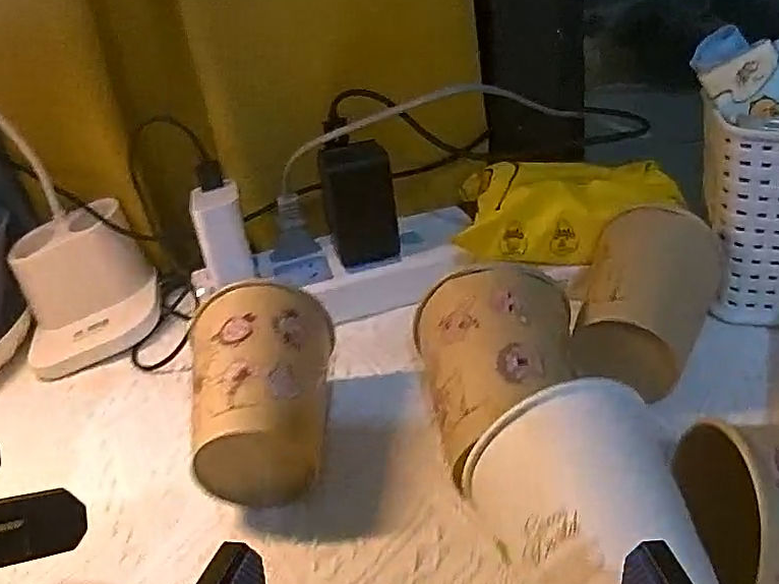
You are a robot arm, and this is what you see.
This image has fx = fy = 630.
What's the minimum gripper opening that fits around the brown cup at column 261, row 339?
59 mm

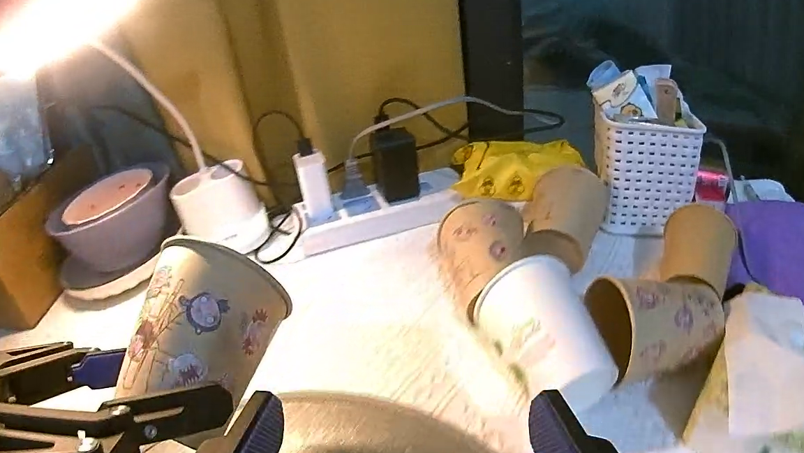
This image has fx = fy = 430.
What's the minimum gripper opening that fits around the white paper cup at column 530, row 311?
55 mm

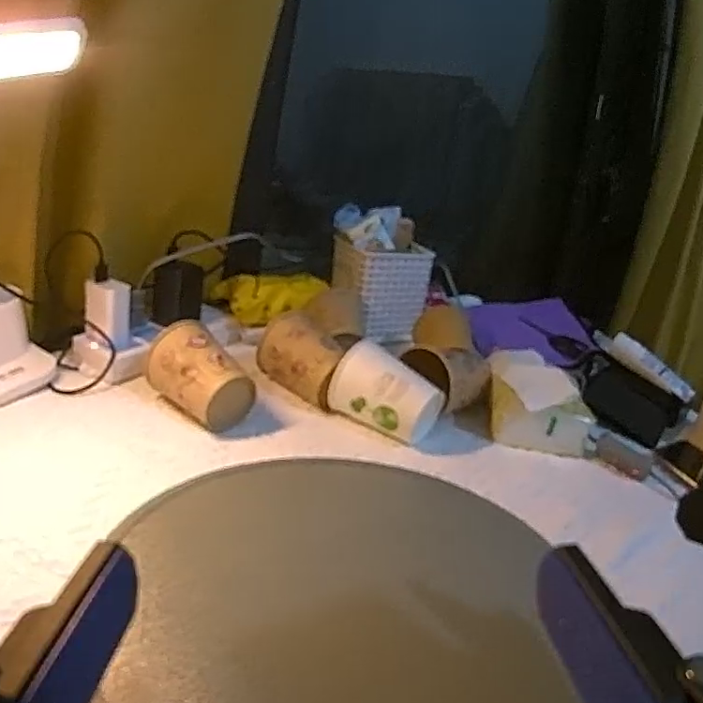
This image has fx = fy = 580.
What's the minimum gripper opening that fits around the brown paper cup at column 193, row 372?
62 mm

